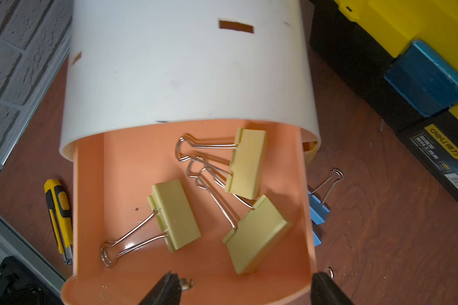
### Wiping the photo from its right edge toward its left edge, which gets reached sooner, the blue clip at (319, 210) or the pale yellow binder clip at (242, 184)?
the blue clip

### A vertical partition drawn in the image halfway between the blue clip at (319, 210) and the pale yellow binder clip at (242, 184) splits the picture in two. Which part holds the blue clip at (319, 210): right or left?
right

